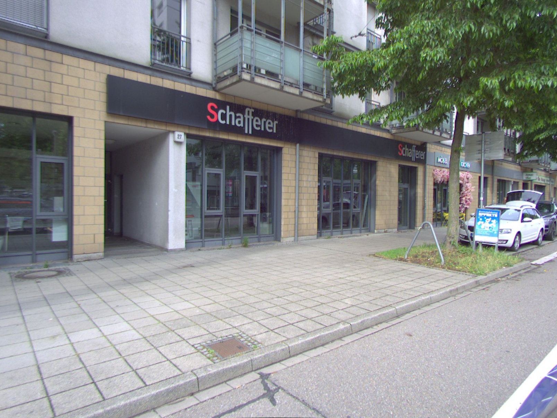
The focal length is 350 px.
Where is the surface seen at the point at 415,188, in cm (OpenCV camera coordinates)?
(671, -97, 1688)

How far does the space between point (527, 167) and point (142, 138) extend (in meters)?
30.2

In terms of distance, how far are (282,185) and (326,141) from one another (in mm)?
2448

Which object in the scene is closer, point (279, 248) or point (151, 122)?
point (151, 122)

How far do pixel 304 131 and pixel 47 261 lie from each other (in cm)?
788

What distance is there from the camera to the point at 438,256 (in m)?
8.73

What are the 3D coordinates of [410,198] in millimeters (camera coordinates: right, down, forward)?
(6481, -490, 16948)

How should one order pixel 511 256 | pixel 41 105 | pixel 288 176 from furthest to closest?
pixel 288 176 > pixel 511 256 > pixel 41 105

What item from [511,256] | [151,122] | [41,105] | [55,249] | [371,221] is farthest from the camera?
[371,221]

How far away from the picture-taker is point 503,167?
954 inches

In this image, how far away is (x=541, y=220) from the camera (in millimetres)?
12865

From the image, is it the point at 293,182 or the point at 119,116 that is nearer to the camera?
the point at 119,116

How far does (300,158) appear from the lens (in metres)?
11.5

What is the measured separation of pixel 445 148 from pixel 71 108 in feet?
56.9

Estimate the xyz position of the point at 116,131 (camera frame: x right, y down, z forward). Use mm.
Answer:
(-4162, -1925, 8886)

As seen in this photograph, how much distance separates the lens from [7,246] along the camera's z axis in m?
6.92

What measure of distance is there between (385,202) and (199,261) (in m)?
9.68

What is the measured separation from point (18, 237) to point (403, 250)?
1001 centimetres

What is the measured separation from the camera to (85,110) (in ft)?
24.2

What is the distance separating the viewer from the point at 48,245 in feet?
28.9

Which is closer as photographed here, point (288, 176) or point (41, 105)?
point (41, 105)

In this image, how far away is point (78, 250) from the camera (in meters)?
7.37

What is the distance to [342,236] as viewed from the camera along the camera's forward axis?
12768mm
